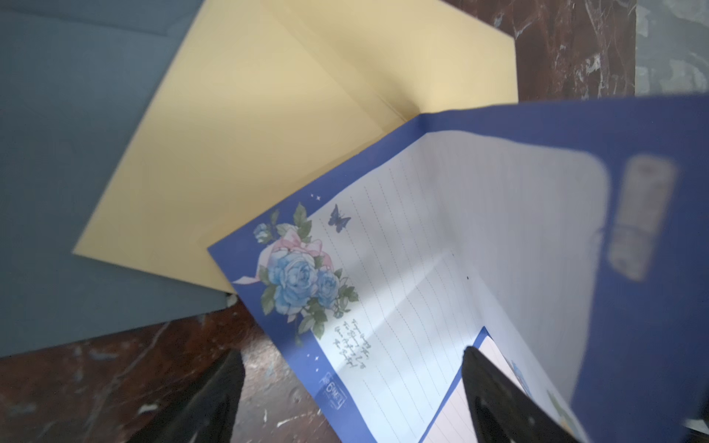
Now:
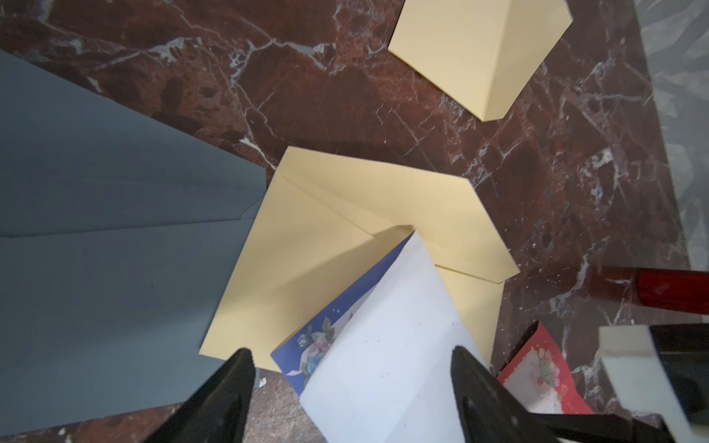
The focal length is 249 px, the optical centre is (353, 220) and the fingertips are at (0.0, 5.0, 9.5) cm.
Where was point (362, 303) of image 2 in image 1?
[354, 195]
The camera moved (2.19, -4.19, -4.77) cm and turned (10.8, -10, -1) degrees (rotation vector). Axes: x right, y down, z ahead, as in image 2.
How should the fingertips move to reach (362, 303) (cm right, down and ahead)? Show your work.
Same point in image 1: (354, 195)
Lens distortion: small, but non-square pixels can throw off triangulation
Depth by eye ≈ 15.8 cm
Right of the camera ≈ 0.6 cm
Down from the camera ≈ 4.9 cm
Offset = (right, down, depth) − fingertips = (0.6, 4.9, 15.8) − (0.0, 5.0, 9.5) = (0.6, -0.1, 6.3) cm
Is that point where the fingertips would close? no
